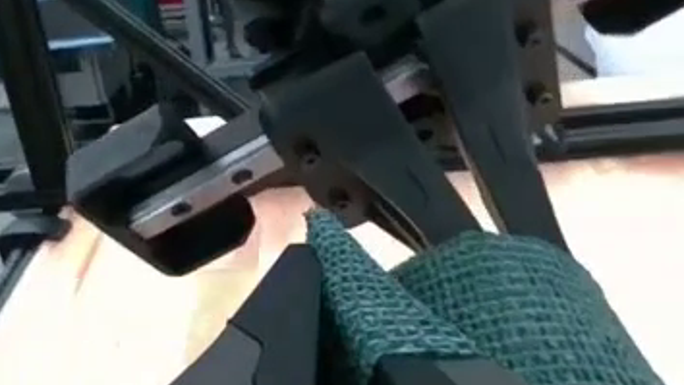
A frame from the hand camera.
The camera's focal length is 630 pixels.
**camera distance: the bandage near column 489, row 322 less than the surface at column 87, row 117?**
yes

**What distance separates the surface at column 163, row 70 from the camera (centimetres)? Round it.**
It's roughly 49 centimetres from the lens.

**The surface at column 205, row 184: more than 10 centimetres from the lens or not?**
yes

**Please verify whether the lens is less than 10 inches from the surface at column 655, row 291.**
no

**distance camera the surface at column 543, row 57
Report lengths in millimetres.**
Close to 152 millimetres.

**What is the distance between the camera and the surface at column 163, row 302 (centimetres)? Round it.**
It's 41 centimetres away.

